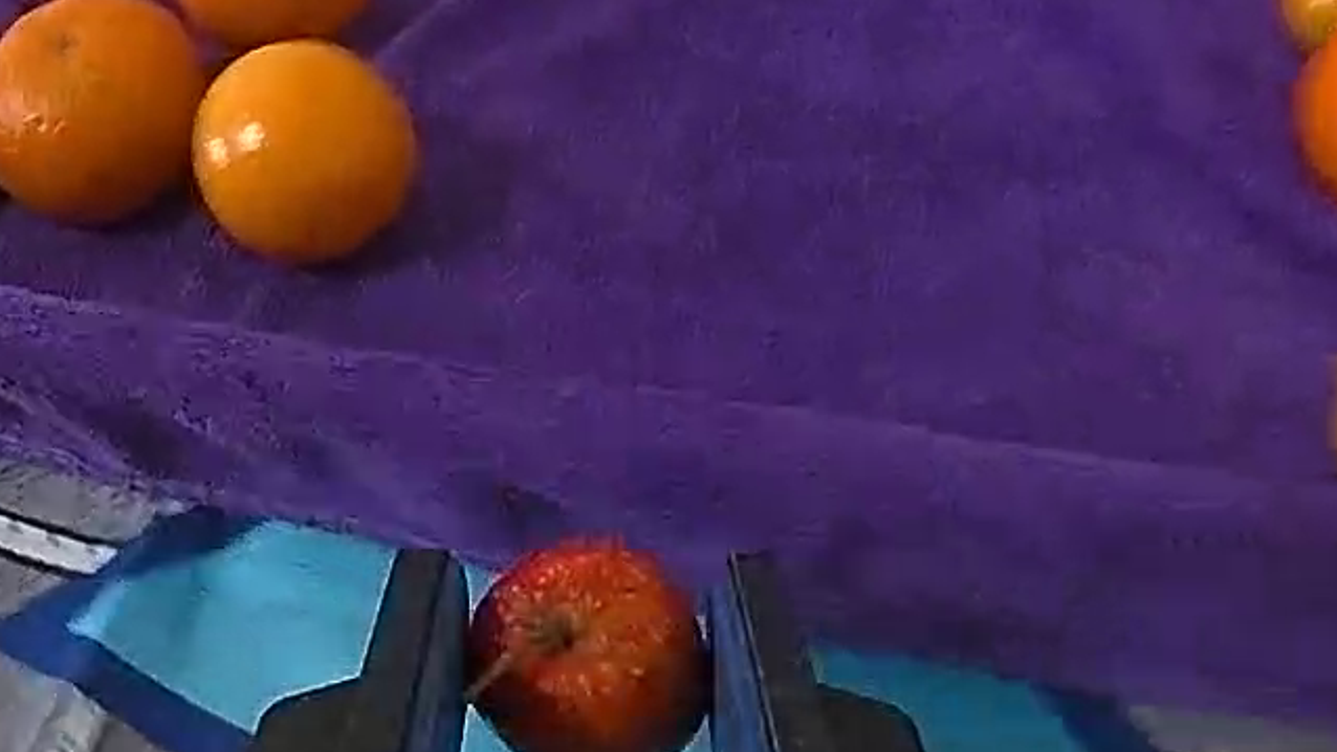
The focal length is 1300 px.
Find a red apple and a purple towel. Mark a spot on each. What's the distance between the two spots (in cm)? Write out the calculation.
Red apple: pixel (587, 669), depth: about 10.9 cm
Purple towel: pixel (868, 214), depth: about 19.8 cm
Gap across the image: about 6.1 cm
Depth gap = 19.8 - 10.9 = 8.9 cm
Distance = sqrt(gap across the image^2 + depth gap^2) = sqrt(6.1^2 + 8.9^2) = 10.8 cm
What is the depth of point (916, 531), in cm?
13.6
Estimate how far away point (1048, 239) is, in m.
0.190
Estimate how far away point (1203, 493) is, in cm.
12.6
